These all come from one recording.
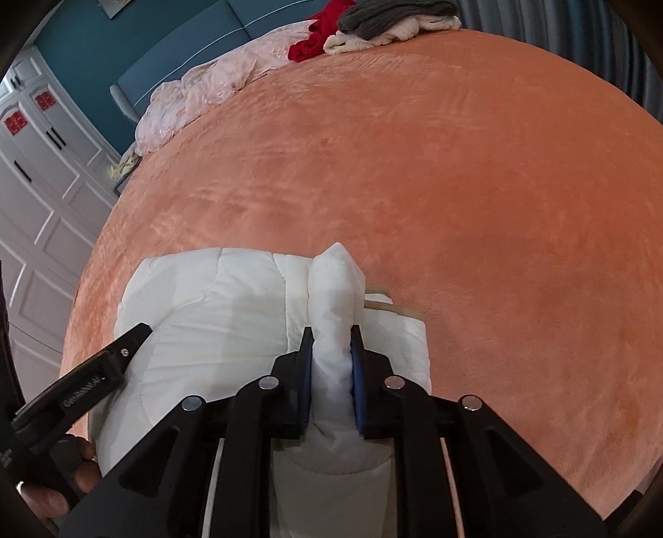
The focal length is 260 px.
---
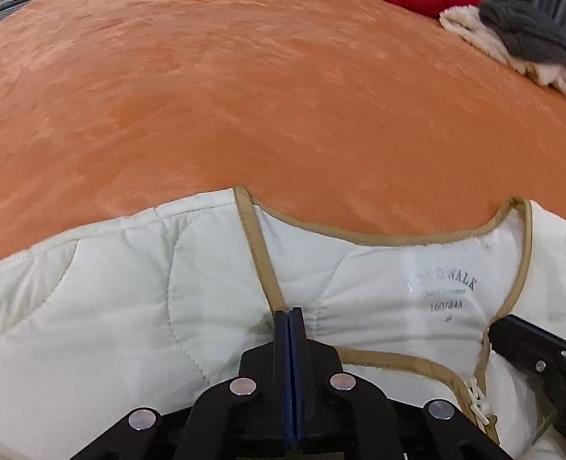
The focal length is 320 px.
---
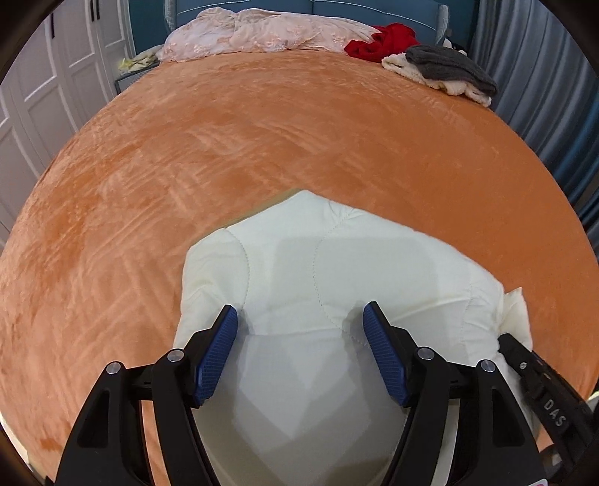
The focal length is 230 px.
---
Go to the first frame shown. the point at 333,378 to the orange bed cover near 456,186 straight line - 19 cm.
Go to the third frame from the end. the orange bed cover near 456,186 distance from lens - 20 cm.
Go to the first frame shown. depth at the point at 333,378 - 10 cm.
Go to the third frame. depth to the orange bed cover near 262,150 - 30 cm.
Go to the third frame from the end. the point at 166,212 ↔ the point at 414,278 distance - 48 cm.
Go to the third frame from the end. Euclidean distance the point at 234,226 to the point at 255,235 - 5 cm.
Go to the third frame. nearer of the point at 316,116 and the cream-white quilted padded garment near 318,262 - The cream-white quilted padded garment near 318,262.
